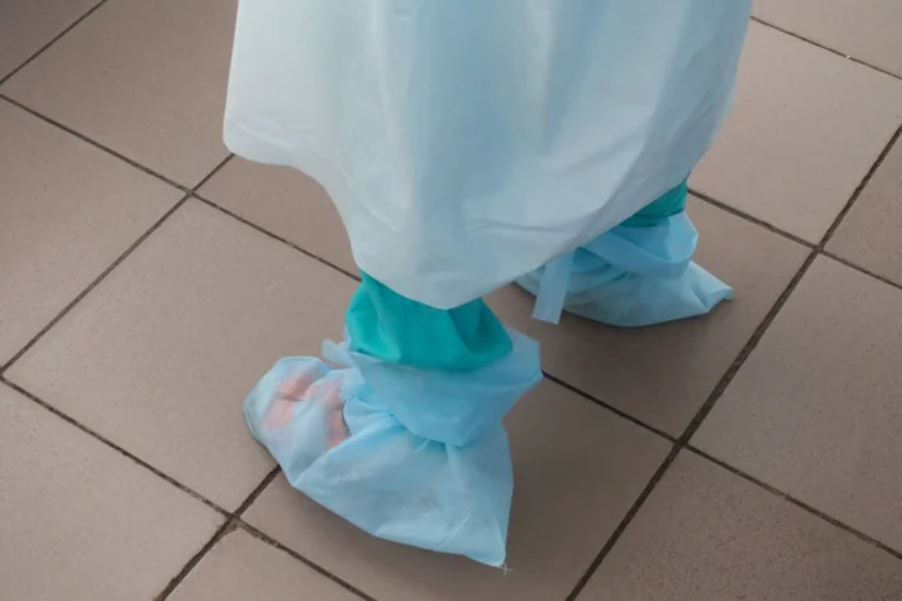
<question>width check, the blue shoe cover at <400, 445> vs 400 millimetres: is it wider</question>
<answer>No</answer>
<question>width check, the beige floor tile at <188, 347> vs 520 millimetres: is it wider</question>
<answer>No</answer>
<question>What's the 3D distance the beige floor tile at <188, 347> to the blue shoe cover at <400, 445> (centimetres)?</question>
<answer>approx 28.0 centimetres</answer>
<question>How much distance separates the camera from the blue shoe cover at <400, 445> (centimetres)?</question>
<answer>I'd estimate 169.0 centimetres.</answer>
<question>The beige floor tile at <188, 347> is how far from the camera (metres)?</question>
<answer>Looks like 1.839 metres.</answer>
